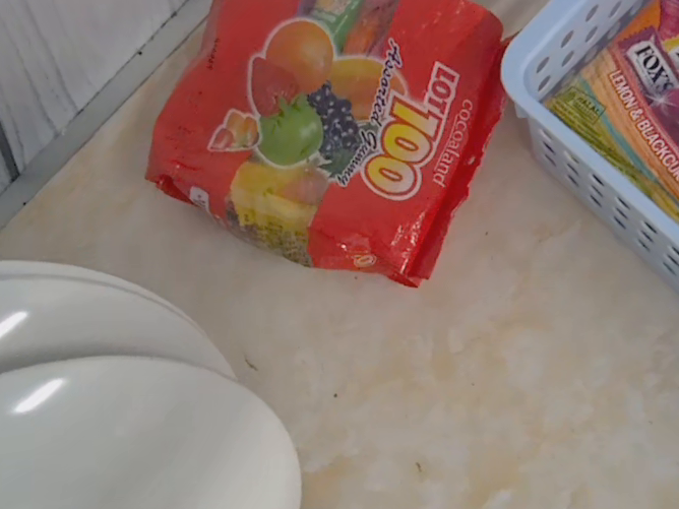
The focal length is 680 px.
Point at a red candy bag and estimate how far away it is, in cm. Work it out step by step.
Position in the image: (337, 103)
Edge pixels: (199, 51), (475, 167)
Apparent span = √((475 - 199)² + (167 - 51)²) = 299 px
Physical span ≈ 15.3 cm
Depth = focal length × physical span / apparent span = 680 × 15.3 / 299 = 34.8 cm
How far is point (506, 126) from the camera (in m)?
0.363
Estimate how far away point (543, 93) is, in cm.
31.9
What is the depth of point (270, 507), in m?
0.271
